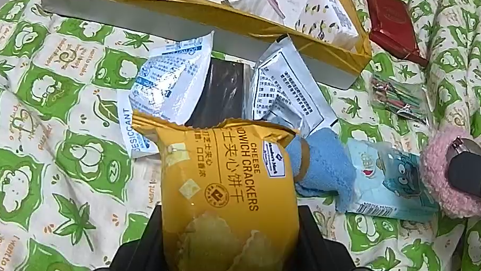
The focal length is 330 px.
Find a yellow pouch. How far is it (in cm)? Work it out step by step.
Location: (226, 179)
Edges: (162, 223), (297, 211)
Apparent size = sqrt((297 - 162)^2 + (223 - 211)^2) = 136 px
Real size ≈ 4.5 cm
Depth = focal length * real size / apparent size = 330 * 4.5 / 136 = 10.9 cm
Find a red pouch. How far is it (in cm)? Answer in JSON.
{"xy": [393, 31], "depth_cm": 38.0}
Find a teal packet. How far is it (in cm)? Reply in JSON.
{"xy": [387, 182], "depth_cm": 20.8}
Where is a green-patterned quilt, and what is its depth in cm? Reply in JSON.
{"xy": [11, 182], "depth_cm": 14.6}
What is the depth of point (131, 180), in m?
0.173
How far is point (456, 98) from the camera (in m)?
0.277
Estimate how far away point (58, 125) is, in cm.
18.1
